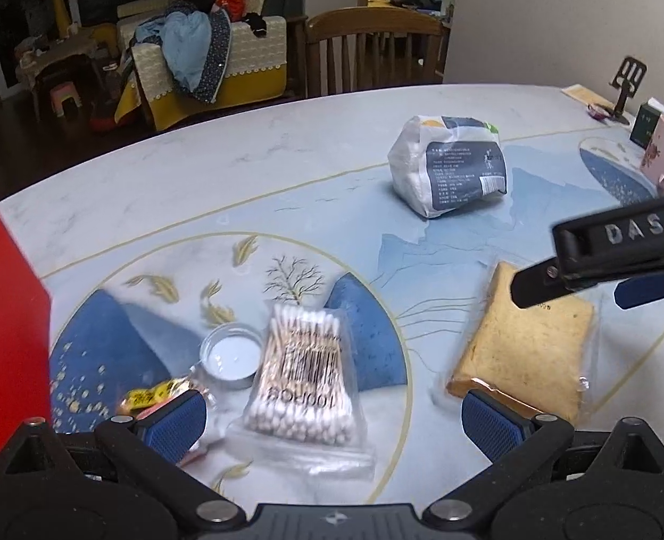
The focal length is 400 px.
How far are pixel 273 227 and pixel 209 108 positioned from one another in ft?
5.39

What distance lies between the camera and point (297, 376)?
20.2cm

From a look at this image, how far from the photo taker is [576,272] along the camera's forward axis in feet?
0.44

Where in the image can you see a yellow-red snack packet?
[153,399]

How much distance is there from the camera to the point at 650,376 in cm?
22.4

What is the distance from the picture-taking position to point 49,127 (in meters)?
2.23

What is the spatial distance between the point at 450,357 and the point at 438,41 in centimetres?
111.9

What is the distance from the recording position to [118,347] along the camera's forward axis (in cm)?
23.9

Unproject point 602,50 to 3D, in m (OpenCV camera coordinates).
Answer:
(0.587, -0.496, 0.624)

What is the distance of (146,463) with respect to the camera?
2.76 inches

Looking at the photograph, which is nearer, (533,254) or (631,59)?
(533,254)

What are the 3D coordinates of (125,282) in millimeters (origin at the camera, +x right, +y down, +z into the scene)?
(-159, 7, 278)

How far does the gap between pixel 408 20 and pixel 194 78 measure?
93.1 cm

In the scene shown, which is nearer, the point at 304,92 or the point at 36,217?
the point at 36,217

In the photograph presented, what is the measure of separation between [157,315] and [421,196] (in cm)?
22.4

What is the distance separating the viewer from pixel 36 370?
202mm

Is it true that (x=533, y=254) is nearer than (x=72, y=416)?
No

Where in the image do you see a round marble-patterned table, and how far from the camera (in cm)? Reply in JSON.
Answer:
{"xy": [243, 167], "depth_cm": 38.3}

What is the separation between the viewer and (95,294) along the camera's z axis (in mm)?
270

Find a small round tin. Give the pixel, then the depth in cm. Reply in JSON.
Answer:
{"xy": [230, 356], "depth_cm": 23.4}
